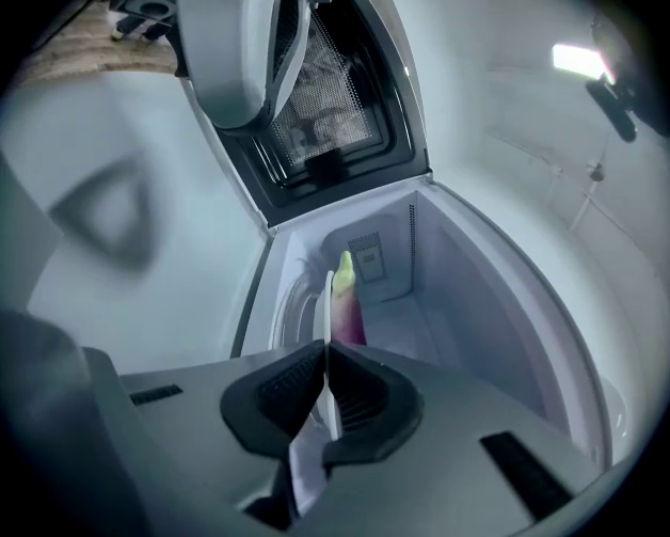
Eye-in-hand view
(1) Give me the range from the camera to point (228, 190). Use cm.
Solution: 17.3 cm
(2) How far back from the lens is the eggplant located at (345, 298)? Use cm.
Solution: 15.6 cm
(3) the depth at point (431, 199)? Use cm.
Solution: 15.9 cm
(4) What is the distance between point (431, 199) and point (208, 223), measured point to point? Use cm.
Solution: 24.2 cm
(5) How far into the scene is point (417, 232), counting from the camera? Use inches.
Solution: 9.0 in
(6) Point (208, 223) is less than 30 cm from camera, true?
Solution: yes
